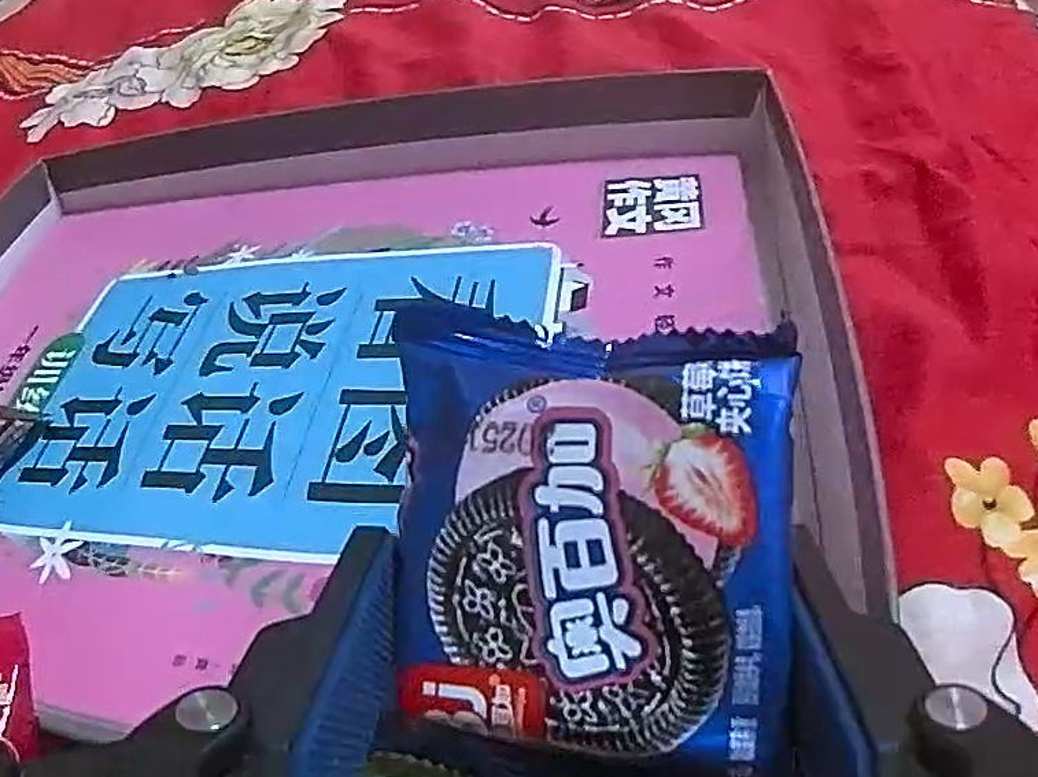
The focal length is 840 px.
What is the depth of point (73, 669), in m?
0.155
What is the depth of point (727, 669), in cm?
9.6
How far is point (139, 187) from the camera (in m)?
0.309
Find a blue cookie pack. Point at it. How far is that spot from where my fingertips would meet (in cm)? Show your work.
Where the fingertips would meet: at (591, 561), depth ~ 12.9 cm
Blue cookie pack: at (597, 511), depth ~ 10.5 cm
Ahead = object depth - fingertip depth = 10.5 - 12.9 = -2.4 cm
Right of the fingertips ~ 0.0 cm
Down from the fingertips ~ -1.3 cm
Total distance = sqrt(ahead**2 + right**2 + down**2) = sqrt((-2.4)**2 + 0.0**2 + (-1.3)**2) = 2.7 cm
